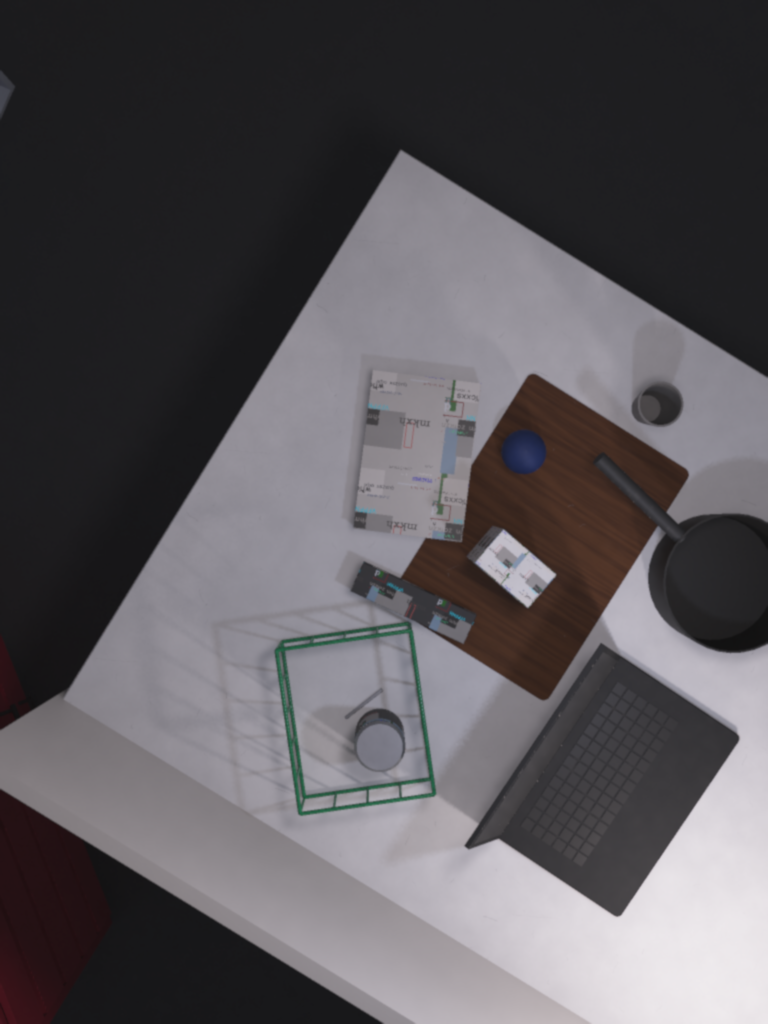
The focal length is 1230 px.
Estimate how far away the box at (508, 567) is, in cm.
171.6
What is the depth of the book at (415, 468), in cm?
183.7
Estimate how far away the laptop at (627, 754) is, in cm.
186.5
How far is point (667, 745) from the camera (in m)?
1.856
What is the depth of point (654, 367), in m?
1.859
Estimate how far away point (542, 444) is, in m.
1.806
